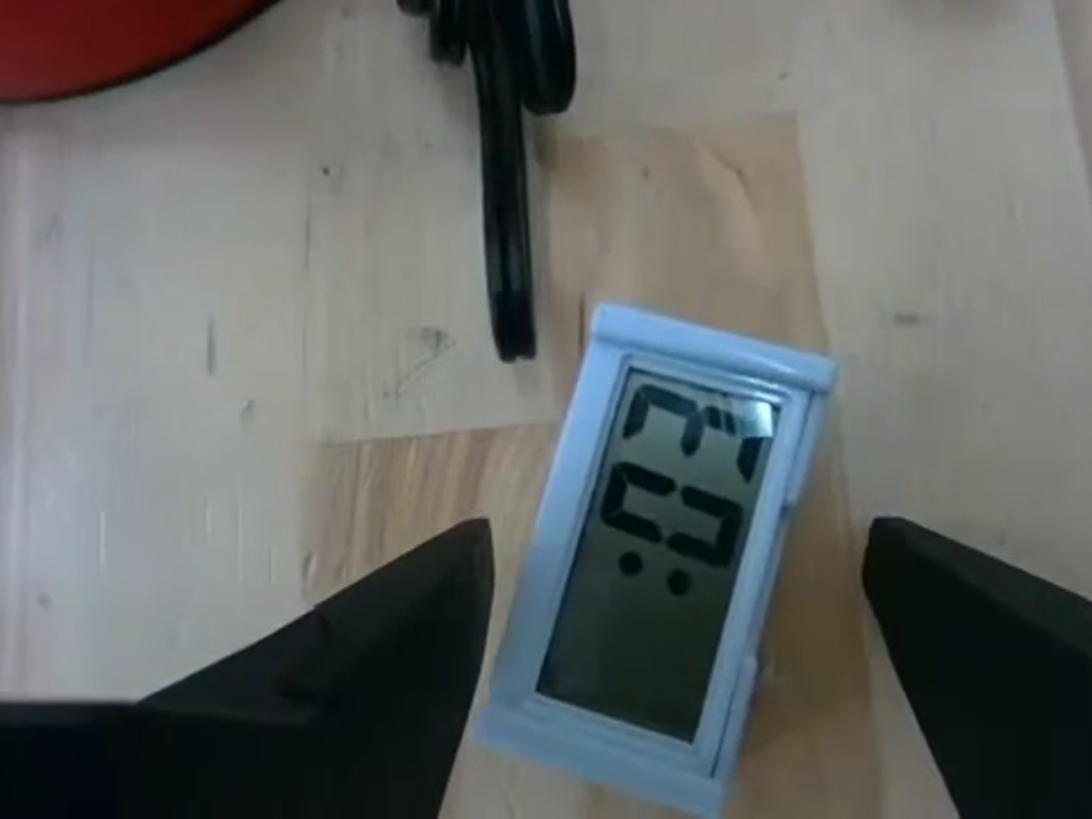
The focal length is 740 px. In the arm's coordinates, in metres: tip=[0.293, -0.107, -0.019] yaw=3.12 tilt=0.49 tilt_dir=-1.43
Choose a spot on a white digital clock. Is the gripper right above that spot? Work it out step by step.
White digital clock: pixel (669, 558)
Spot straight below the gripper: (689, 545)
Gap right in the picture ≈ -0.002 m
Gap up in the picture ≈ -0.001 m
Picture right, in the arm's axes = (cos(yaw), sin(yaw)) = (cos(3.12), sin(3.12)) = (-1.000, 0.022)
Picture up, in the arm's axes = (-sin(yaw), cos(yaw)) = (-0.022, -1.000)
Move = gap right × picture right + gap up × picture up = -0.002 × (-1.000, 0.022) + (-0.001) × (-0.022, -1.000) = (0.002, 0.001) m
Goal = tip + move = (0.293, -0.107) + (0.002, 0.001) = (0.295, -0.106) m
Length of the move = √(0.002² + 0.001²) = 0.002 m
Lined up (within 0.02 m)? 0.002 < 0.02, so yes
